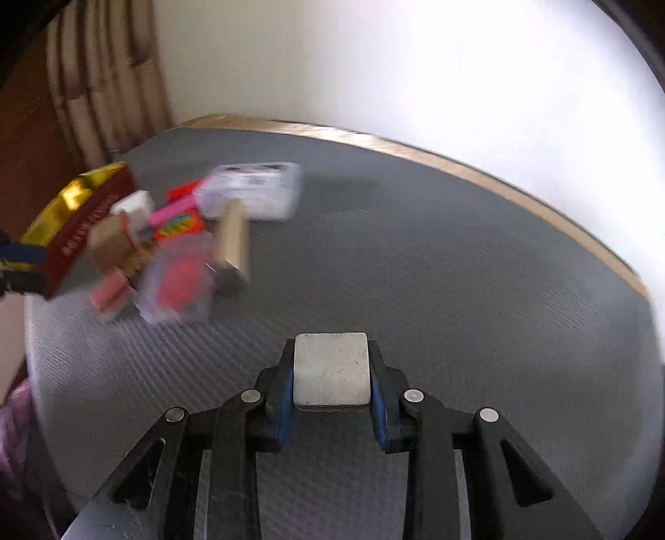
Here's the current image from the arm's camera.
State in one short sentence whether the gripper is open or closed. The gripper is partly closed, with its jaws gripping a small block.
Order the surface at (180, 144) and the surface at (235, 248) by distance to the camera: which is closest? the surface at (235, 248)
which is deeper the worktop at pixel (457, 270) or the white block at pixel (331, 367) the worktop
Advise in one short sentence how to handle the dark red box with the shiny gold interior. Grip it gently by its sides so that the thin walls aren't crushed.
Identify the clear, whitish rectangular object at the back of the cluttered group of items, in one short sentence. It looks like a translucent plastic box with a label on it.
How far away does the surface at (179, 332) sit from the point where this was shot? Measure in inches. 6.1 inches
